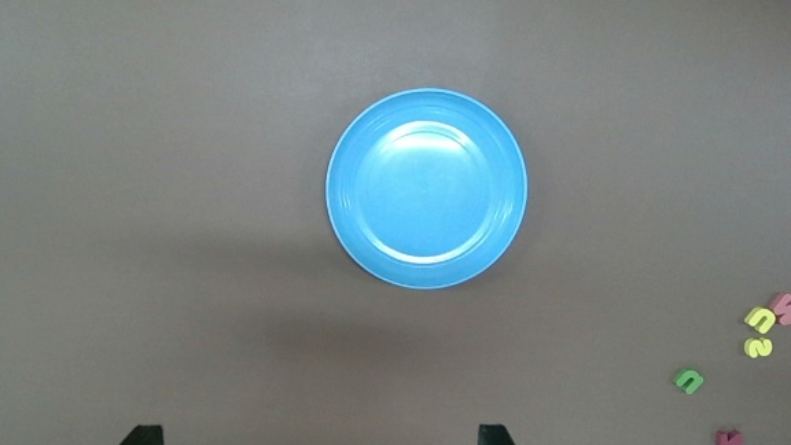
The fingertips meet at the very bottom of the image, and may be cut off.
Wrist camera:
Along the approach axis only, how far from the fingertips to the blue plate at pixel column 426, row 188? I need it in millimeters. 386
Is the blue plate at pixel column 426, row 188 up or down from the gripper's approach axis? up
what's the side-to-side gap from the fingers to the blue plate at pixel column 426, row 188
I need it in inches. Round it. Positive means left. -3
